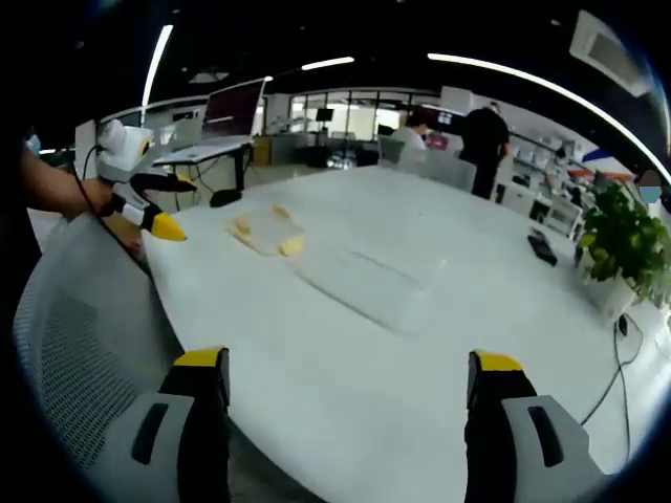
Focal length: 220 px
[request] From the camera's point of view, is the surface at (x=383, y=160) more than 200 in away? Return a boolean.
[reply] false
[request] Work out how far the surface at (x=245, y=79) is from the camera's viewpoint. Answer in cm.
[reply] Roughly 416 cm from the viewpoint.
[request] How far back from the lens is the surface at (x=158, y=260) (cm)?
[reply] Roughly 30 cm from the viewpoint.
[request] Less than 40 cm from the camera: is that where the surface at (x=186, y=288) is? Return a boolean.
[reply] true
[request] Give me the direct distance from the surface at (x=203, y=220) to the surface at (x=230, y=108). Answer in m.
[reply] ~0.52 m
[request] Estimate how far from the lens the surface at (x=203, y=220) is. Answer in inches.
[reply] It's about 17 in away.
